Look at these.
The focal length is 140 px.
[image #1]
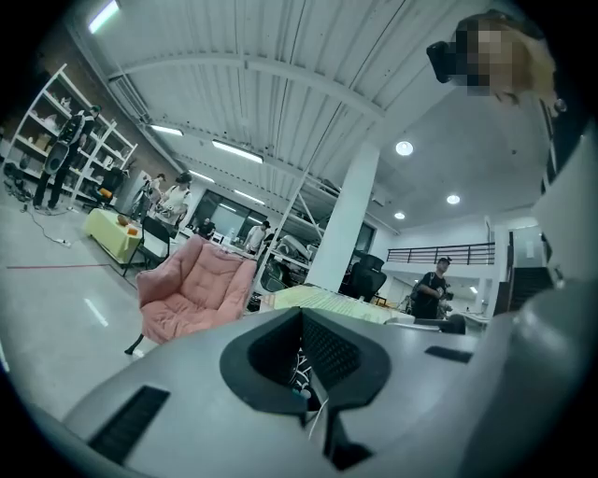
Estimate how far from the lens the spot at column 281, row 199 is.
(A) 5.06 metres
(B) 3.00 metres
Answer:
(A)
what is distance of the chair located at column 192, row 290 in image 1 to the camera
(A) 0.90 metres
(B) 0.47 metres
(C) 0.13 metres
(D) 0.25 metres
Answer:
(A)
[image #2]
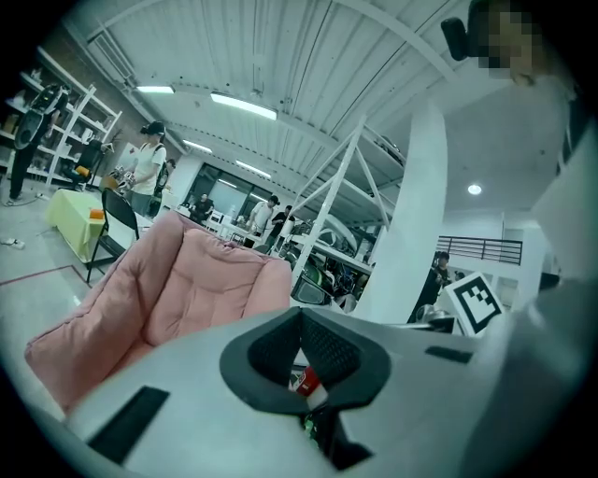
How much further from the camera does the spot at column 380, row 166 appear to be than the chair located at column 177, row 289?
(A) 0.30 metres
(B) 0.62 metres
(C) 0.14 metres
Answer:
(B)
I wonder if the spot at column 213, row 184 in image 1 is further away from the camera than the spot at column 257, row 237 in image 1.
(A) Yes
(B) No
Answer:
(A)
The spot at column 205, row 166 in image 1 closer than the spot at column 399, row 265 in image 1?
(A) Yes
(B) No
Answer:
(A)
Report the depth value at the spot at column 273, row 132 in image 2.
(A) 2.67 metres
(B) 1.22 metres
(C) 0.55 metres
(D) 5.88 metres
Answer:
(A)
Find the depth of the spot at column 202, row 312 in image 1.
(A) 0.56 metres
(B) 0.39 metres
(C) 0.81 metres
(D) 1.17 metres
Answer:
(C)
